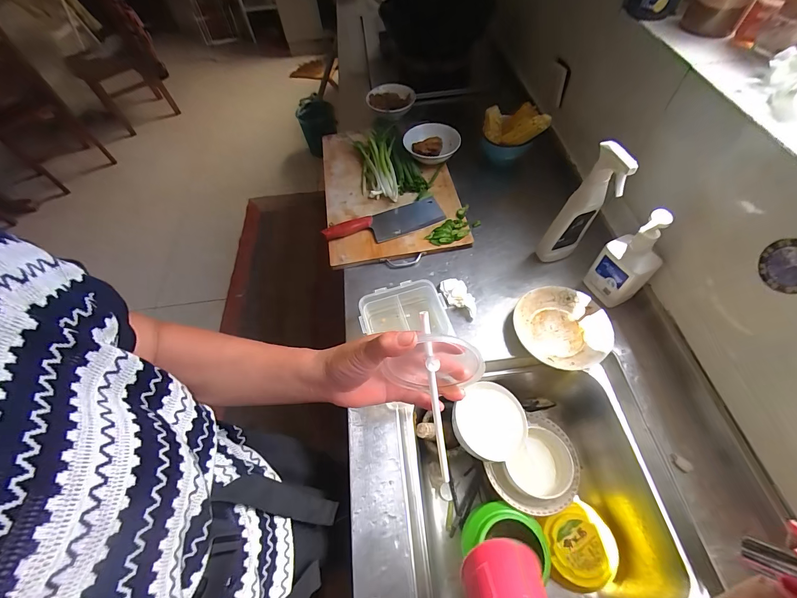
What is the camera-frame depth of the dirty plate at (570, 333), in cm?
64.2
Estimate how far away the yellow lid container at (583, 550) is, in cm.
62.7
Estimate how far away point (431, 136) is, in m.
0.87
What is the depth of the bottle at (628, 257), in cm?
60.0
